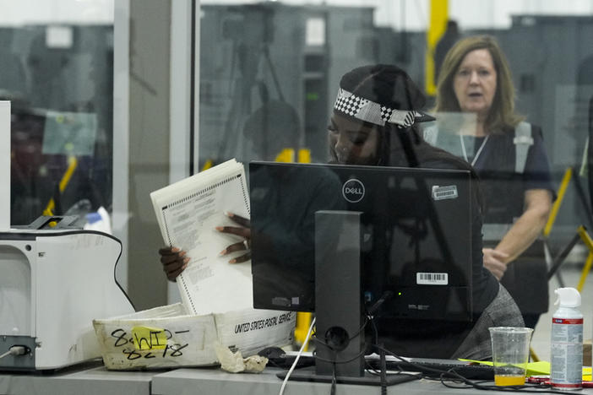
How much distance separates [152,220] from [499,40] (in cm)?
176

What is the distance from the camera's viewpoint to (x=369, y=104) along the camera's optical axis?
4.94m

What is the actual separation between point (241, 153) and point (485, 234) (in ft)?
3.31

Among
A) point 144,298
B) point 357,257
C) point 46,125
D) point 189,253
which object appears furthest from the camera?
point 46,125

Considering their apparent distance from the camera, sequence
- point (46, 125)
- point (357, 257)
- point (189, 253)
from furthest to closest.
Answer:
point (46, 125)
point (189, 253)
point (357, 257)

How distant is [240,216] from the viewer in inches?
186

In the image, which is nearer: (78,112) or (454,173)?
(454,173)

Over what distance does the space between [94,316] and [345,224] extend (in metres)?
0.93

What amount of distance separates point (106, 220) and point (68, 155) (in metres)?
0.81

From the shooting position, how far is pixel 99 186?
23.5 feet

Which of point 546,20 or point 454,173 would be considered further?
point 546,20

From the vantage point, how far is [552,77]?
7.41 meters

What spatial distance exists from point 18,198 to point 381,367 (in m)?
3.60

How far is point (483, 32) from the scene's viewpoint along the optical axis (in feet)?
24.3

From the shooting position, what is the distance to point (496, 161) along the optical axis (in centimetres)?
732

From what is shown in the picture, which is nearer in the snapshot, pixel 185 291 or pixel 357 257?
pixel 357 257

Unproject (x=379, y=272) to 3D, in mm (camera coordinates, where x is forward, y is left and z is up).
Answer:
(3953, -179, -161)

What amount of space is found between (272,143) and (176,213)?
2.73 metres

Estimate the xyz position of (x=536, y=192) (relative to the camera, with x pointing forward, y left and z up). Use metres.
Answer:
(7.37, -0.97, 0.02)

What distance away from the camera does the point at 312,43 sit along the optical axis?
7445mm

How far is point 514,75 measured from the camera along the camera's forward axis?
24.3 feet

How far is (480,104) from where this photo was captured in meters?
7.29

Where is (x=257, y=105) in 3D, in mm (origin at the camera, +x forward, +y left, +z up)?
(7293, 156, 364)
